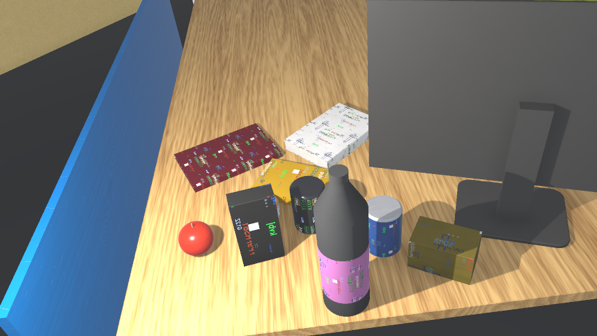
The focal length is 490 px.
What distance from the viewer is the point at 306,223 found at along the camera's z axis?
1.038 m

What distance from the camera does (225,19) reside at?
2055 millimetres

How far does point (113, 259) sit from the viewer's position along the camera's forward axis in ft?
4.092

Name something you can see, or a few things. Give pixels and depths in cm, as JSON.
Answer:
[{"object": "book", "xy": [226, 157], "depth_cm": 128.8}, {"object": "box", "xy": [444, 249], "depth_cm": 90.3}, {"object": "can", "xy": [305, 202], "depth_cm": 100.0}, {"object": "monitor", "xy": [488, 105], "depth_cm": 90.7}]

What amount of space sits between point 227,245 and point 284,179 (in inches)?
8.59

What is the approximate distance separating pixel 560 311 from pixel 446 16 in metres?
1.328

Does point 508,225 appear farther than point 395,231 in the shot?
Yes

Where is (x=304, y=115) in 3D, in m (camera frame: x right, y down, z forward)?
(0.018, -0.154, 1.430)

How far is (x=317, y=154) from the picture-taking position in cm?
123.4

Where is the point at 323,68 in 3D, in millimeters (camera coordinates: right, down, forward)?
(83, -332, 1638)

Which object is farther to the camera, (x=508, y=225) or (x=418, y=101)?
(x=508, y=225)

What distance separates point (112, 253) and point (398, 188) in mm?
731

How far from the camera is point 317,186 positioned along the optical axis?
1.017 m

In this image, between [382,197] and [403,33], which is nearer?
[403,33]

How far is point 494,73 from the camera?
865mm

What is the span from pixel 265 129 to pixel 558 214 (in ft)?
2.501

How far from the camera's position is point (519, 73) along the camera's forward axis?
2.794 feet

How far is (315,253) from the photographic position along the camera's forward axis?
1.021m
